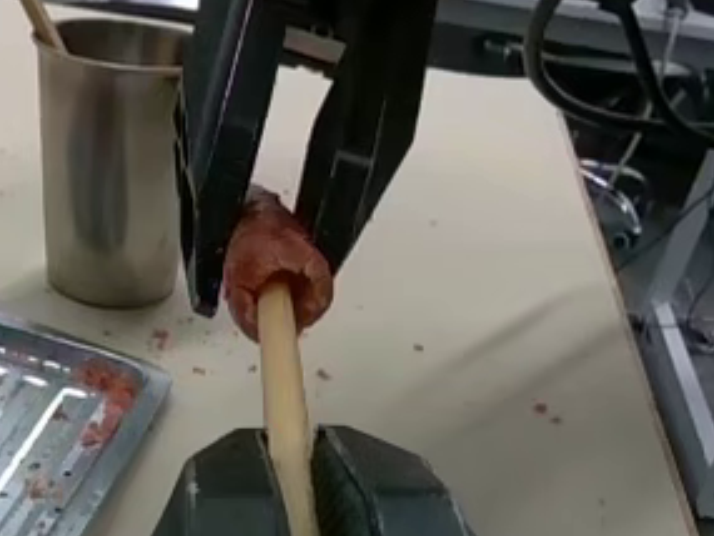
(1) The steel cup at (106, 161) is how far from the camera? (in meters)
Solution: 0.326 m or so.
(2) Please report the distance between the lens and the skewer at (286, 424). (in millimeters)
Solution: It's 107 mm away.
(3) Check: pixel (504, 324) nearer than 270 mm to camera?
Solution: no
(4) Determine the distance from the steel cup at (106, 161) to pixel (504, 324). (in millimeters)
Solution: Straight line: 164 mm.
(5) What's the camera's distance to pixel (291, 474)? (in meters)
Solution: Approximately 0.095 m.
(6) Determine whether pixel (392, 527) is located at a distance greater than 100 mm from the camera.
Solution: no
